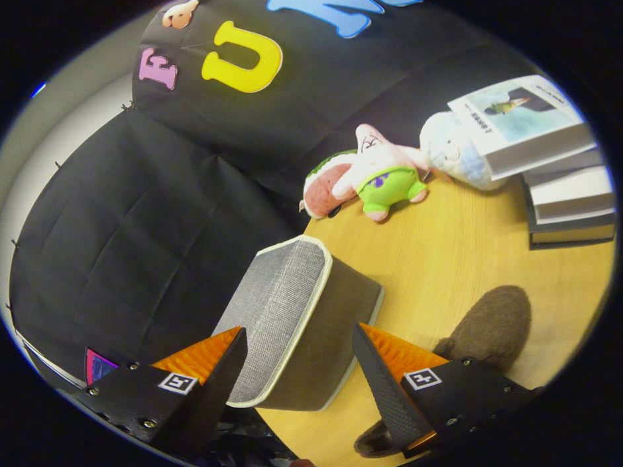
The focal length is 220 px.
### Depth reading at the spot at pixel (359, 233)?
A: 20.0 inches
B: 13.3 inches
A

### Along the camera's viewing axis, how much farther is the spot at pixel (160, 348) than the spot at pixel (356, 229)?
A: 3.6 inches
B: 6.8 inches
C: 23.9 inches
D: 12.7 inches
B

### Find out if the spot at pixel (173, 339) is farther than 50 inches from the camera
A: Yes
B: No
B

### i need the depth for the spot at pixel (187, 175)
A: 67.7 inches
B: 39.0 inches
B

### What's the depth of the spot at pixel (254, 219) in this frame?
A: 17.3 inches
B: 27.4 inches
C: 43.4 inches
D: 10.9 inches
C

